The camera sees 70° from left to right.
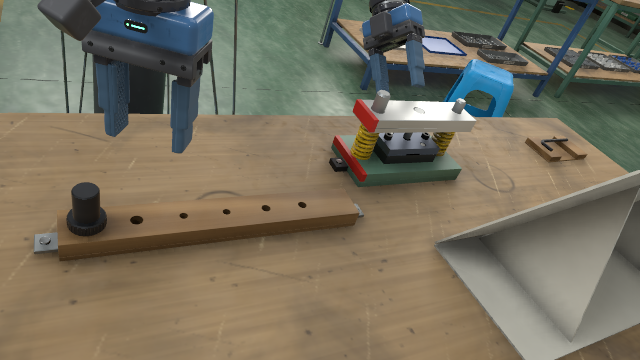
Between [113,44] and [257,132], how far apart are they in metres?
0.37

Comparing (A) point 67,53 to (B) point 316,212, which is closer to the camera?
(B) point 316,212

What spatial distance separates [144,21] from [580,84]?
498.2 centimetres

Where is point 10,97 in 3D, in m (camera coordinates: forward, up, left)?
(2.001, 0.359, 1.346)

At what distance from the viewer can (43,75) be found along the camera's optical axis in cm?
219.3

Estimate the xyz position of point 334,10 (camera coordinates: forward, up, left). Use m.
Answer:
(3.274, 1.207, -0.103)

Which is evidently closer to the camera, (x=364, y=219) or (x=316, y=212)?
(x=316, y=212)

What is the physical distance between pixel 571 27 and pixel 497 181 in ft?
22.80

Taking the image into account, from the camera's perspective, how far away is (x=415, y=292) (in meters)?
0.56

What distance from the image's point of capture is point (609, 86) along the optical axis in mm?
4708

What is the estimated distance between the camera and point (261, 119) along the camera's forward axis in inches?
30.42

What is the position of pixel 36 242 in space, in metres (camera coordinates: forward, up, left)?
(0.466, -0.063, 0.287)

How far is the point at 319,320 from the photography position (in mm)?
492

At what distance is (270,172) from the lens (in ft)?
2.19

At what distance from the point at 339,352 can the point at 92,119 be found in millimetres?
468

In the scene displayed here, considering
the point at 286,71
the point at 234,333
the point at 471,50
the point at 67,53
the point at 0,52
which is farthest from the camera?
the point at 471,50

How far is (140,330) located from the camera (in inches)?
16.89

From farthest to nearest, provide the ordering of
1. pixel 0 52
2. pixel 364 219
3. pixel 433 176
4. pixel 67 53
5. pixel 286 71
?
pixel 286 71
pixel 67 53
pixel 0 52
pixel 433 176
pixel 364 219

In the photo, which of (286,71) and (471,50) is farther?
(471,50)

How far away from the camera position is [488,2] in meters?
6.35

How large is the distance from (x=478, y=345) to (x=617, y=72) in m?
4.79

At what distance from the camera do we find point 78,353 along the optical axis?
1.306 ft

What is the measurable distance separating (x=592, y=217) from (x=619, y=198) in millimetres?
38
